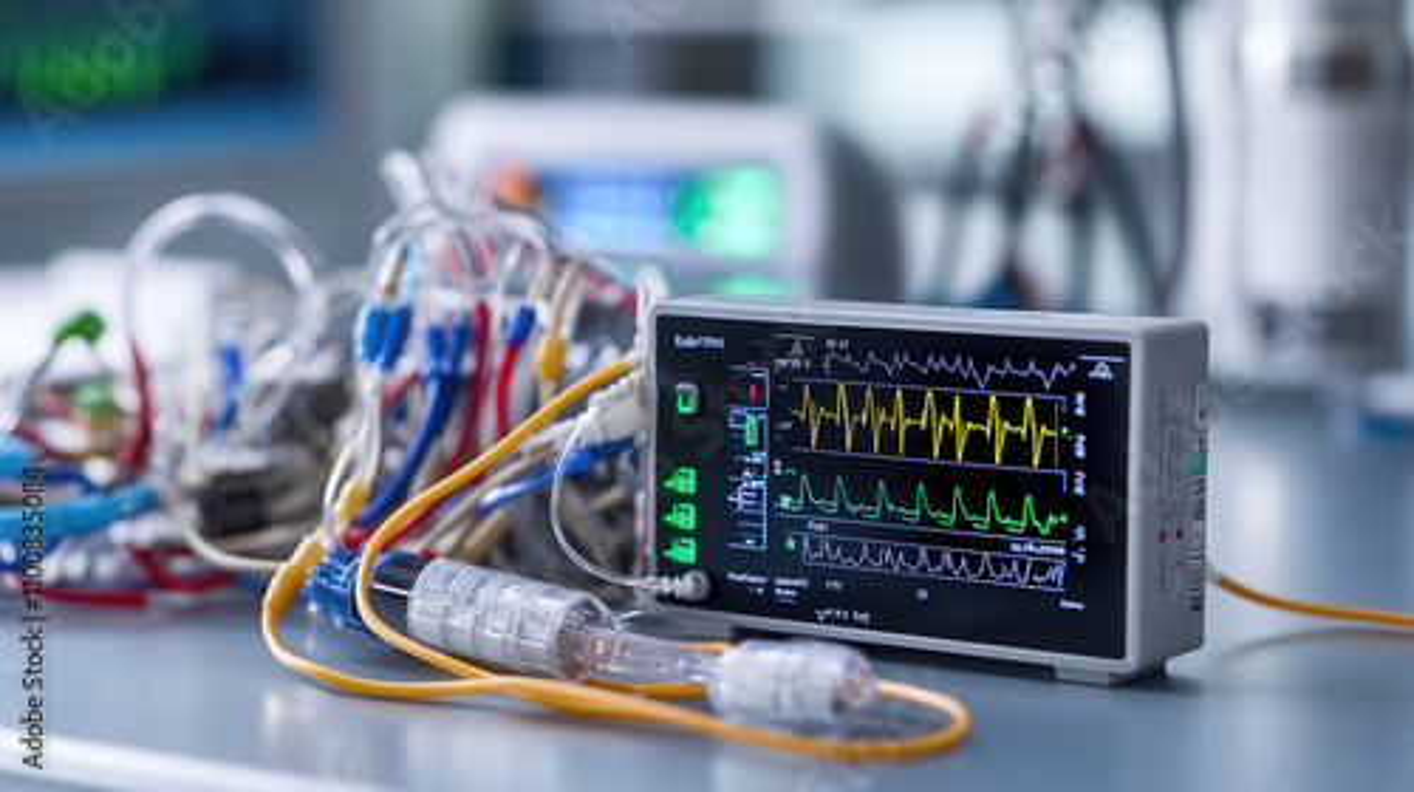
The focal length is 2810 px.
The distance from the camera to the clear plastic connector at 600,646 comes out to 774mm.
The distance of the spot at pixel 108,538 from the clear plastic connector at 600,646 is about 212mm.
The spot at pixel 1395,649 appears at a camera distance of 829mm.
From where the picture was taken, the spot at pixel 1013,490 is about 774mm away.
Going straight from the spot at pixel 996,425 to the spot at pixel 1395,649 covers 151mm.
